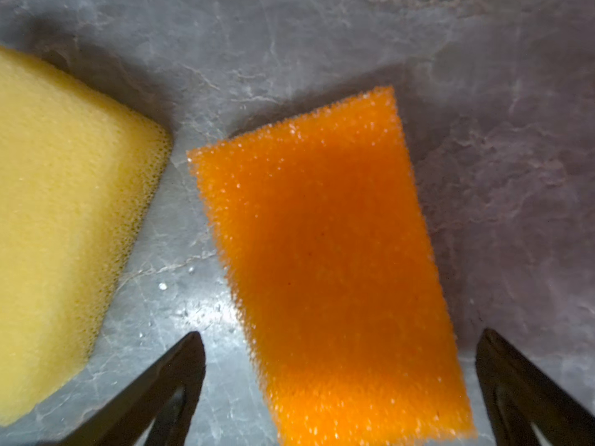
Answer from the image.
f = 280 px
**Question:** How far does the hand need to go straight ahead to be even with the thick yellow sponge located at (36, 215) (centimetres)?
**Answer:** About 1.4 centimetres

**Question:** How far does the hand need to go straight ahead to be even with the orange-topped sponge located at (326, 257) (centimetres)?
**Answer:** About 1.5 centimetres

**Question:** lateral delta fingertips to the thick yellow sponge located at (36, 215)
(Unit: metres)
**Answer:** 0.097 metres to the left

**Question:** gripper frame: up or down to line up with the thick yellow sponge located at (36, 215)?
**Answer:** Up

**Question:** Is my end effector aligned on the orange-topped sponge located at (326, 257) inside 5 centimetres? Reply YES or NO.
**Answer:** YES

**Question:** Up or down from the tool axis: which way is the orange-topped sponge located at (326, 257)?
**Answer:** Up

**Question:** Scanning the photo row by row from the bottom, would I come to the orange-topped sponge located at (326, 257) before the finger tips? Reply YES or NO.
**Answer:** NO

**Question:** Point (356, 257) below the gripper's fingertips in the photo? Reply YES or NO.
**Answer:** NO

